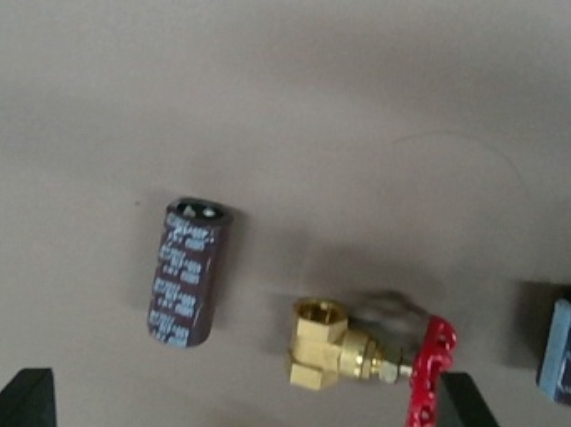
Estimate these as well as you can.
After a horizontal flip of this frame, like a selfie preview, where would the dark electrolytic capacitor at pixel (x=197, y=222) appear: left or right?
Right.
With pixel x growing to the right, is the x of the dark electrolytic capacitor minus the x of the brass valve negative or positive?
Negative.
